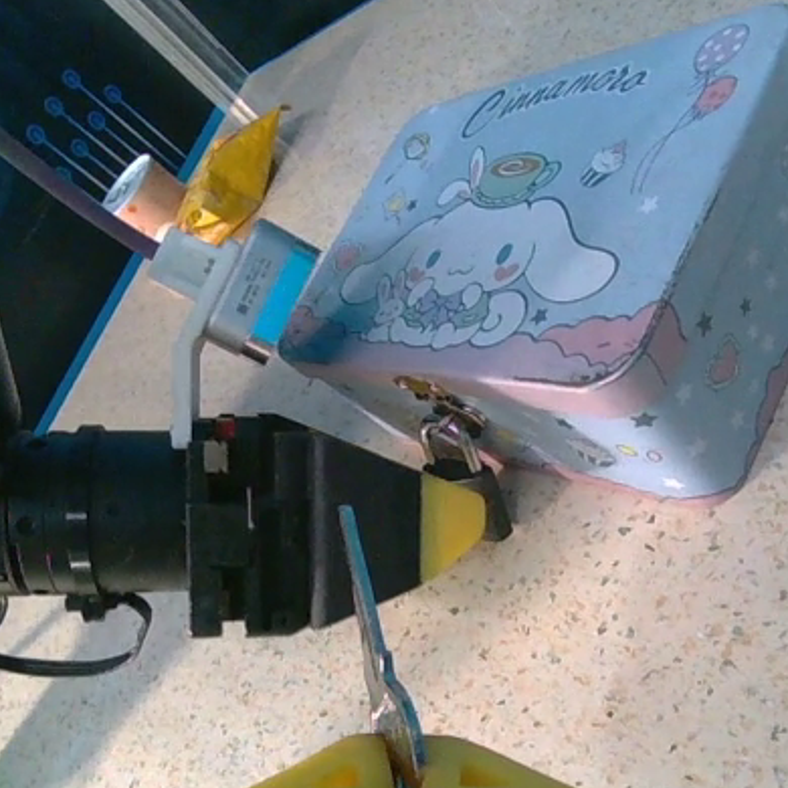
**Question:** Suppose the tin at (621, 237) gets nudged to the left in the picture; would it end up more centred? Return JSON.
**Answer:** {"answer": "yes"}

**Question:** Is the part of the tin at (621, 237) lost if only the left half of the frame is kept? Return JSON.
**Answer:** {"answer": "yes"}

